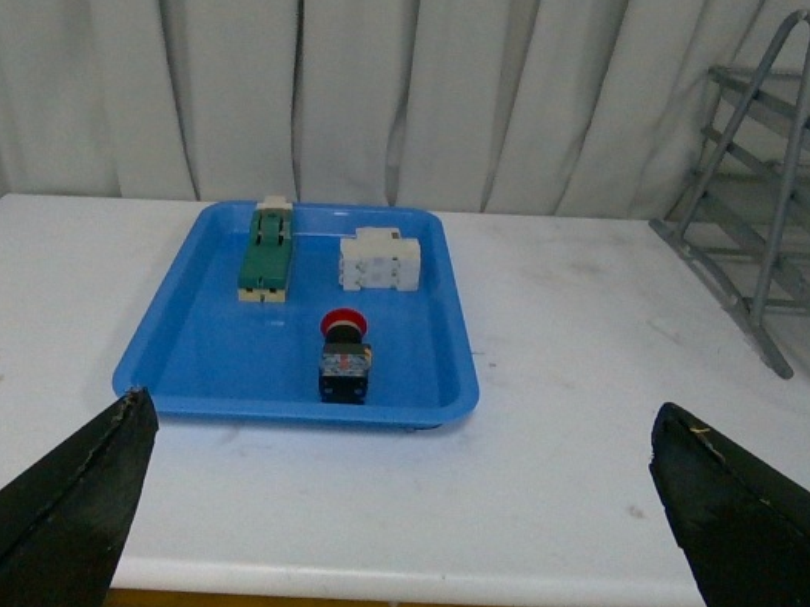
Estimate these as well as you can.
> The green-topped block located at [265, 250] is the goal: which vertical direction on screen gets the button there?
up
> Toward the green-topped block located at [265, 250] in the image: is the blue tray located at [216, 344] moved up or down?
up
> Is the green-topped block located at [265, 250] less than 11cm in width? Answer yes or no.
yes
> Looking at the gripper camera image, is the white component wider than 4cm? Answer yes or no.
yes
